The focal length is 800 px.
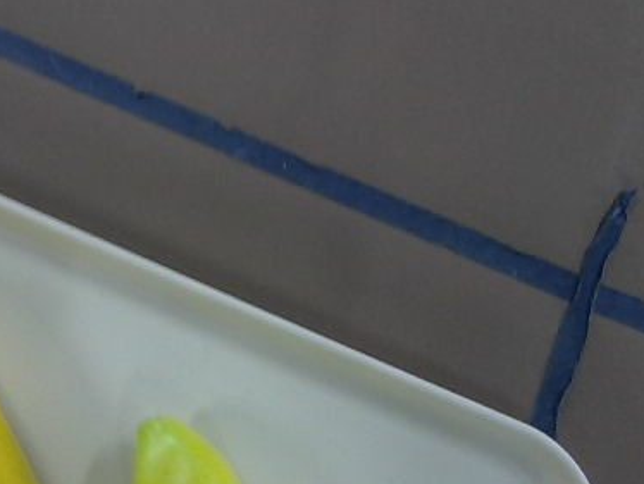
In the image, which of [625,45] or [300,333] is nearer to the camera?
[300,333]

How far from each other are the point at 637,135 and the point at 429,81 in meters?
0.075

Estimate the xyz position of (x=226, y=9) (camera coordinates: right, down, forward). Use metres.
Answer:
(-0.034, -0.083, 0.282)

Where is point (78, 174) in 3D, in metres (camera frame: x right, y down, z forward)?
(-0.082, -0.023, 0.270)

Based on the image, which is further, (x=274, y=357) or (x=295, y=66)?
(x=295, y=66)

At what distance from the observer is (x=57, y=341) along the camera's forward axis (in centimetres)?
25.8

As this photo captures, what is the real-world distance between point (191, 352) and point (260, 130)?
0.078 metres

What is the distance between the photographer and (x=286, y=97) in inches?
10.91

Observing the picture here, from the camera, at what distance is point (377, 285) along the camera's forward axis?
0.874ft

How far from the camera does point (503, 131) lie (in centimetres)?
27.7

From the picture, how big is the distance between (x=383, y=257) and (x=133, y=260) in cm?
8.1

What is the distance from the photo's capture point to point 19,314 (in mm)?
259

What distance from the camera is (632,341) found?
0.266 m

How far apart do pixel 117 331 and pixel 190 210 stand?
4.5 cm

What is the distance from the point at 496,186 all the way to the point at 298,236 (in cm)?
7.0

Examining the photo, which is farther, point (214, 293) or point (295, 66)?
point (295, 66)

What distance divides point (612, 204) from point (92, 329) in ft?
0.585

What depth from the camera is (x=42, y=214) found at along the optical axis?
26.0 cm

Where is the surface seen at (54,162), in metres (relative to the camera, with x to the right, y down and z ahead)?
(-0.091, -0.027, 0.270)

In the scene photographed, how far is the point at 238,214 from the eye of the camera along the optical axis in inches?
10.59

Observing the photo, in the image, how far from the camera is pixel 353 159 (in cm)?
27.4
